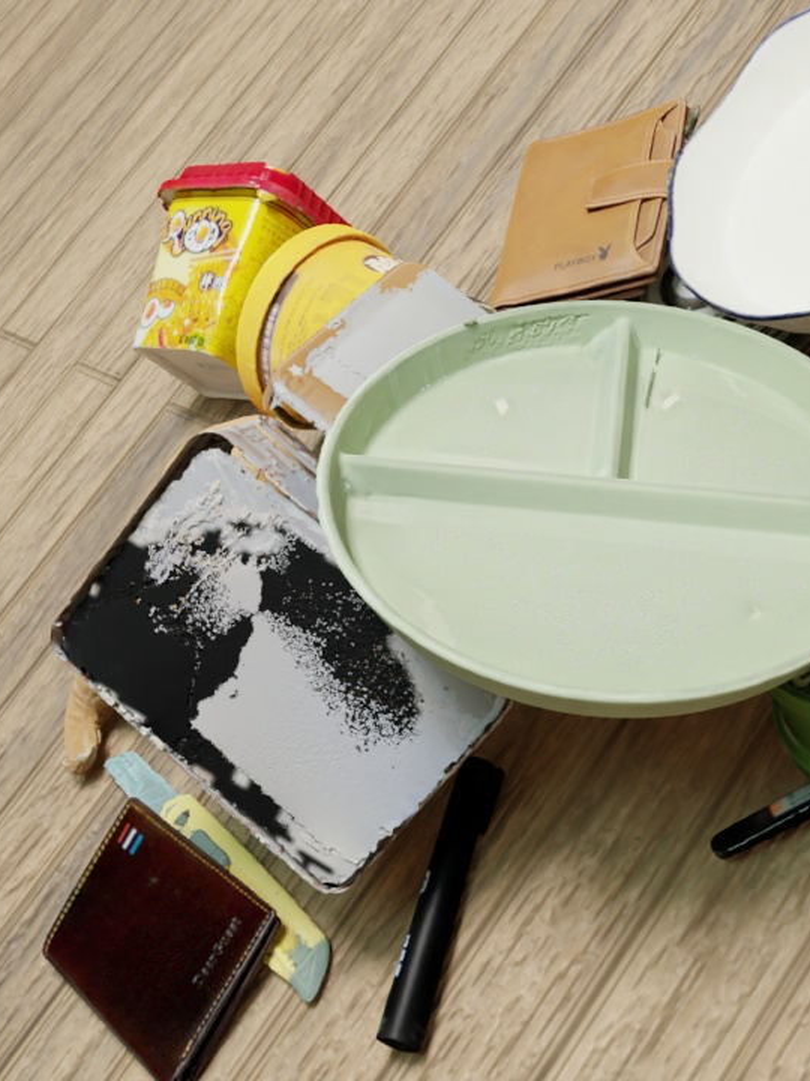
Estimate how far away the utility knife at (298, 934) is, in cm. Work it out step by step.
Edge pixels: (122, 753), (325, 982)
Real span parallel to the image plane: about 15.4 cm
Apparent span = sqrt((325 - 122)^2 + (982 - 753)^2) = 306 px
Focal length: about 1380 px
Distance = focal length * real span / apparent span = 1380 * 15.4 / 306 = 69.5 cm
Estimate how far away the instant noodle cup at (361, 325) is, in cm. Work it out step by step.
Edge pixels: (253, 405), (437, 272)
Real span parallel to the image plane: about 12.6 cm
Apparent span = sqrt((437 - 253)^2 + (405 - 272)^2) = 227 px
Distance = focal length * real span / apparent span = 1380 * 12.6 / 227 = 76.6 cm
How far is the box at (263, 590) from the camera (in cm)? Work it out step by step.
Edge pixels: (482, 308), (120, 718)
Real span parallel to the image plane: about 24.6 cm
Apparent span = sqrt((482 - 120)^2 + (718 - 308)^2) = 547 px
Distance = focal length * real span / apparent span = 1380 * 24.6 / 547 = 62.1 cm
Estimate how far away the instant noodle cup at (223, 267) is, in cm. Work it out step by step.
Edge pixels: (272, 167), (160, 367)
Real span parallel to the image plane: about 14.6 cm
Apparent span = sqrt((272 - 160)^2 + (367 - 167)^2) = 229 px
Distance = focal length * real span / apparent span = 1380 * 14.6 / 229 = 88.0 cm
